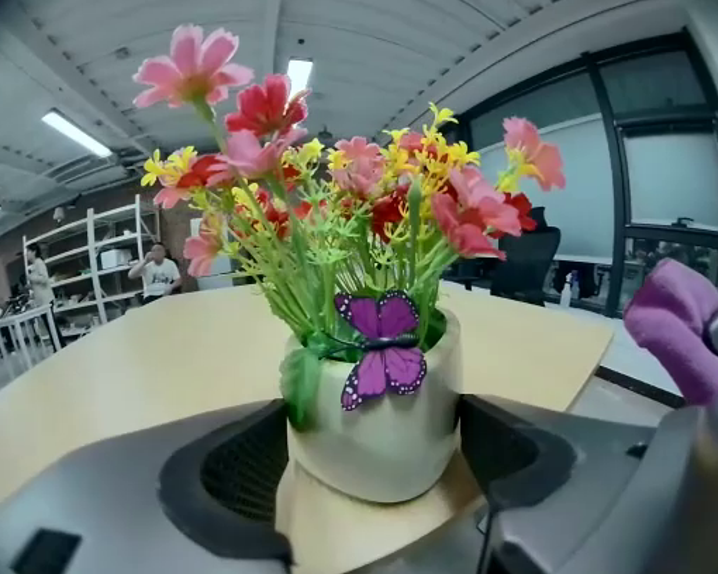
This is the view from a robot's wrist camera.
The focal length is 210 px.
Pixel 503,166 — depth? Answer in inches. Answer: Around 75.2in.
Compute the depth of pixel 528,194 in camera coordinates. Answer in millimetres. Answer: Pixel 528,194 sits about 1714mm away.
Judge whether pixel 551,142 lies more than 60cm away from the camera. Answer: Yep.
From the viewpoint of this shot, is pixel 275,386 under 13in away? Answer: Yep.
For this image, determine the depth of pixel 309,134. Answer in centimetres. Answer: Maybe 329.1cm.
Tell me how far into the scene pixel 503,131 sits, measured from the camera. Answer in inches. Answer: Estimated at 72.6in.
